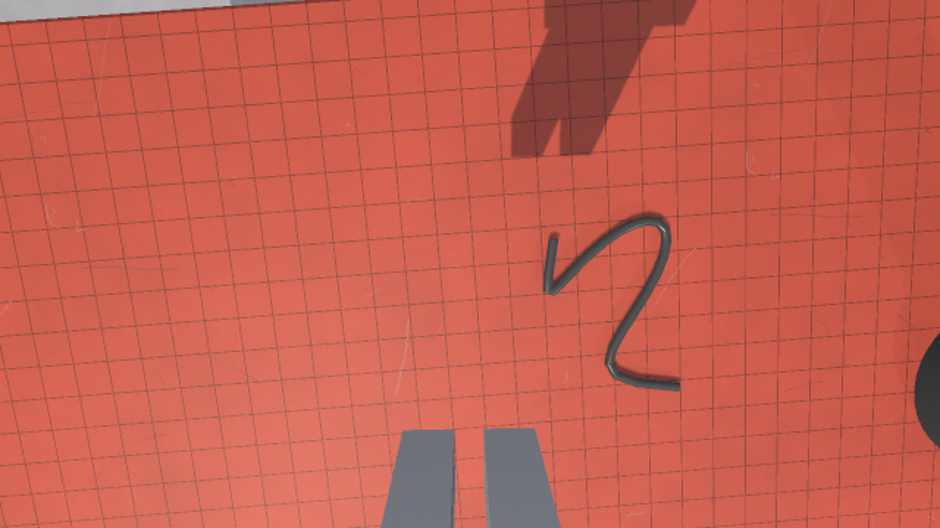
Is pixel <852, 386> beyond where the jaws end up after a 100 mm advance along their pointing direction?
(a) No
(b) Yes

(b)

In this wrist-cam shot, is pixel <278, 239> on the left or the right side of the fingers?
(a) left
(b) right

(a)

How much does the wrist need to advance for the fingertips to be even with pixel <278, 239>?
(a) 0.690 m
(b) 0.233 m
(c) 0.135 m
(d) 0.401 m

(c)

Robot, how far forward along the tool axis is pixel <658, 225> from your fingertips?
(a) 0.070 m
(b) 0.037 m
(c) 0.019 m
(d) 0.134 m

(d)

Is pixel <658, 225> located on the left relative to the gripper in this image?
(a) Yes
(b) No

(b)

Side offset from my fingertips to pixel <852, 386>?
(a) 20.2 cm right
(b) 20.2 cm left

(a)

